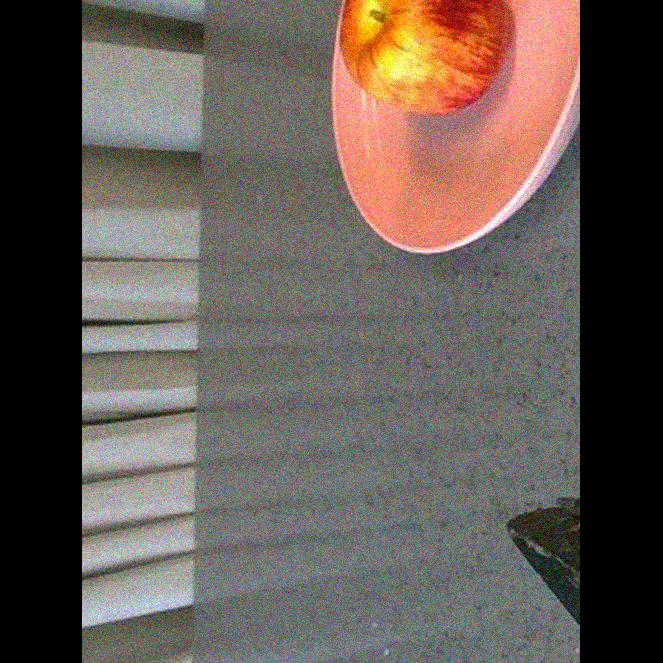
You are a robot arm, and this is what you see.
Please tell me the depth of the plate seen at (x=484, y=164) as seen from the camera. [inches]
13

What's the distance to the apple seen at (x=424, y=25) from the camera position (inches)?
11

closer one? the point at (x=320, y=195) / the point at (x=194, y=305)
point at (x=320, y=195)

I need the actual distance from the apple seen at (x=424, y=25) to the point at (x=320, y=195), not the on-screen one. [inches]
9

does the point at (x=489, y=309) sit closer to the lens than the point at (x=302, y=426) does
yes

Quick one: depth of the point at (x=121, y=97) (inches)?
27

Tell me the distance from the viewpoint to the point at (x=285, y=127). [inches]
22

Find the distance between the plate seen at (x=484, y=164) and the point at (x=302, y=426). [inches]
10

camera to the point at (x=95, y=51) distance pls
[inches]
27

